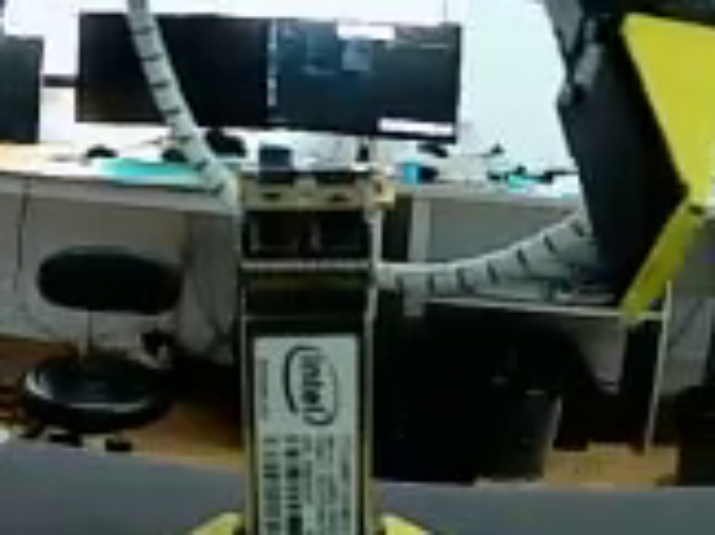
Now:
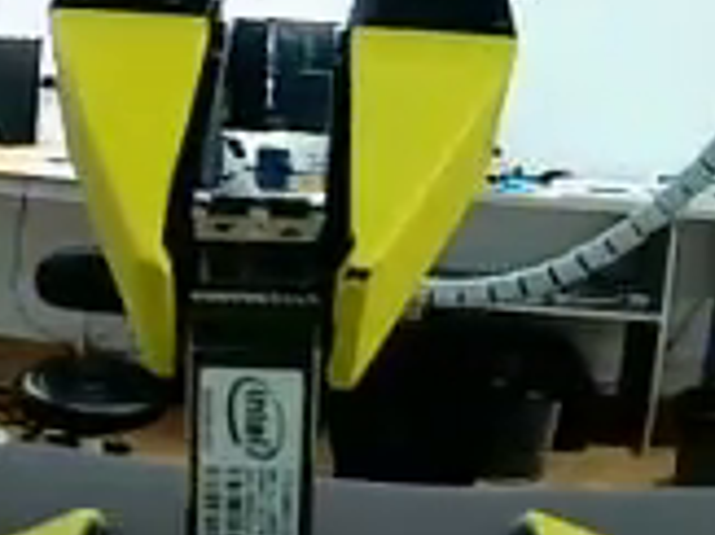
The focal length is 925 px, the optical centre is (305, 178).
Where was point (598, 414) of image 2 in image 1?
[600, 412]
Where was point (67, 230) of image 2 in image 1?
[71, 228]
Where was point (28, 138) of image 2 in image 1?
[30, 136]
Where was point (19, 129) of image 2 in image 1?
[21, 127]
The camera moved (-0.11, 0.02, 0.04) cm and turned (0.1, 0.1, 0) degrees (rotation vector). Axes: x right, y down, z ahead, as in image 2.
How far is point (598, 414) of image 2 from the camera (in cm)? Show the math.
Match in image 1: (600, 412)
Lens distortion: too large to triangulate
Estimated depth ~ 259.6 cm
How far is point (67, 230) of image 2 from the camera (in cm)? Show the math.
Match in image 1: (71, 228)
Lens distortion: small
Corrected for the turn = (71, 228) rotated by (-0.1, -0.1, 0) degrees = (69, 230)
Shift in x = 69 - 67 = 2 px, too small to triangulate
Estimated depth ~ 309.8 cm
